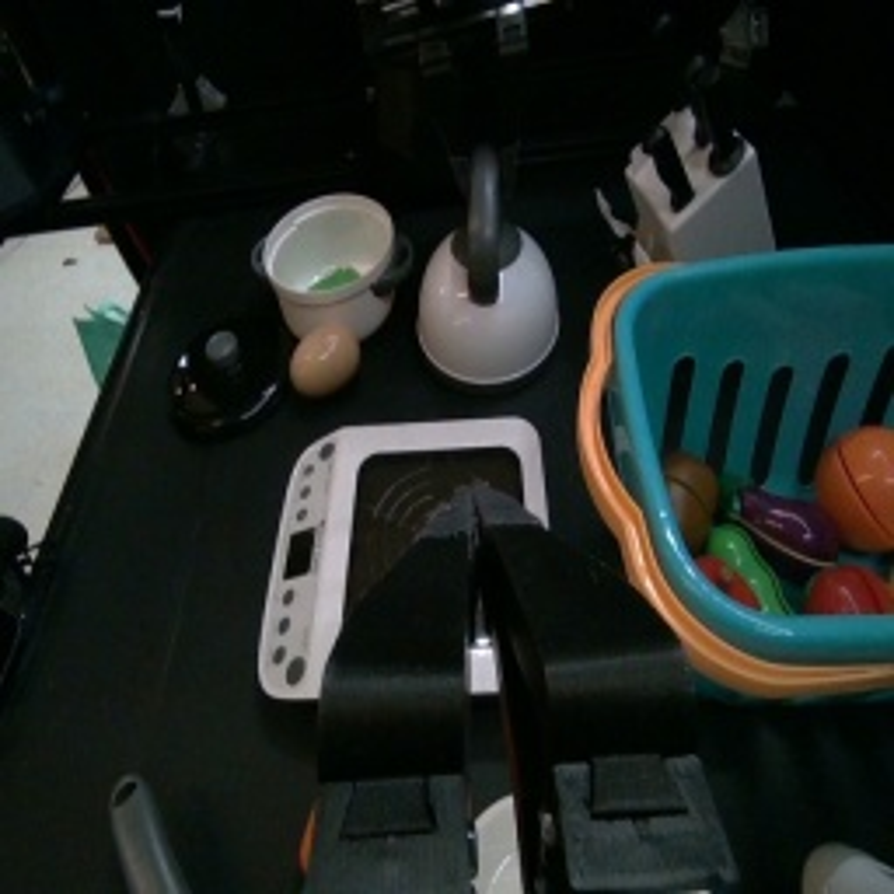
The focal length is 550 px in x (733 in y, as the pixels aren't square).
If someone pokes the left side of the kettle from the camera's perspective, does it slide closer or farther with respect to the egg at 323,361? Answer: Farther
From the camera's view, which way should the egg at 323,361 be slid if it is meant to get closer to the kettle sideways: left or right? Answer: Right
